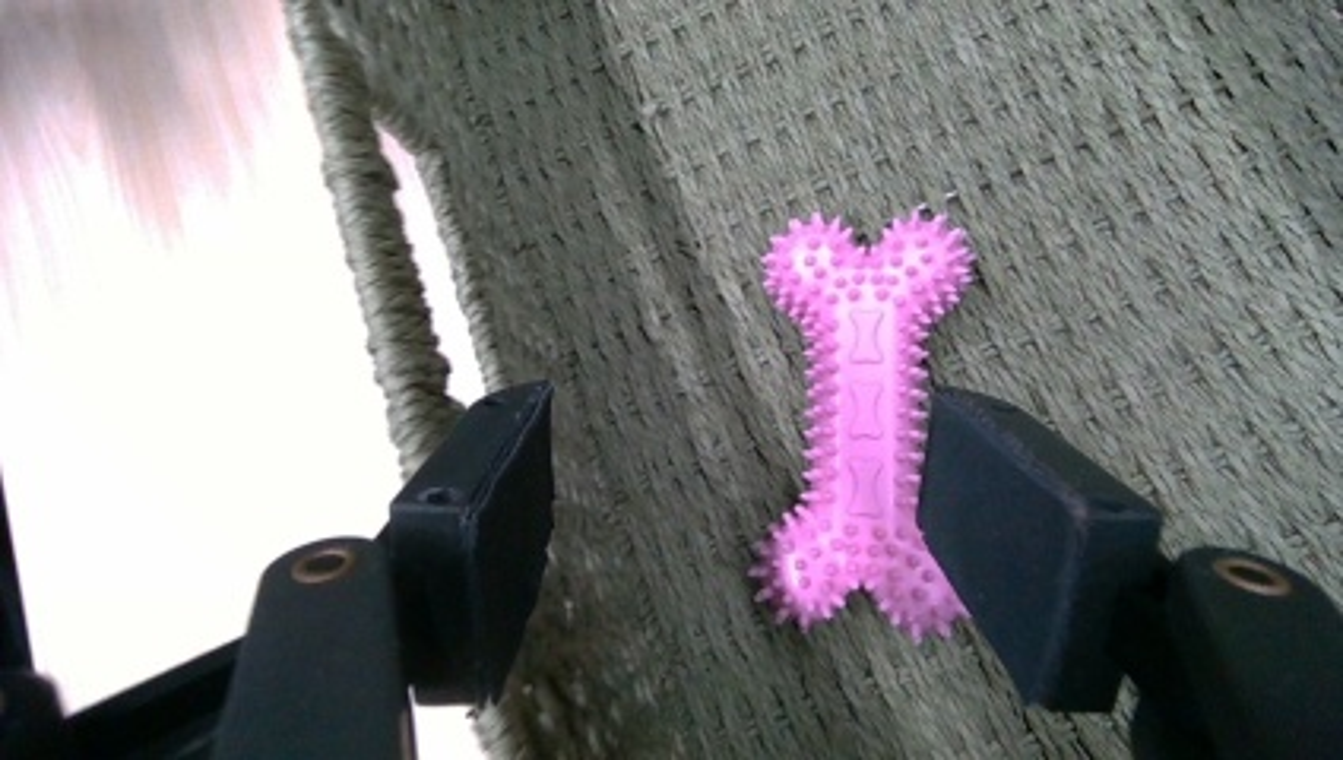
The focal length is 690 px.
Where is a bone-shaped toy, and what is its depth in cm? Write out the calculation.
Position in the image: (866, 296)
Edges: (858, 586), (864, 247)
Size in pixels = sqrt((864 - 858)^2 + (586 - 247)^2) = 339 px
Physical size: about 9.1 cm
Depth = focal length * physical size / size in pixels = 690 * 9.1 / 339 = 18.5 cm
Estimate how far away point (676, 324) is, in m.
0.23
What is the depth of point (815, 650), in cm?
20.2
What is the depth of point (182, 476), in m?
0.26
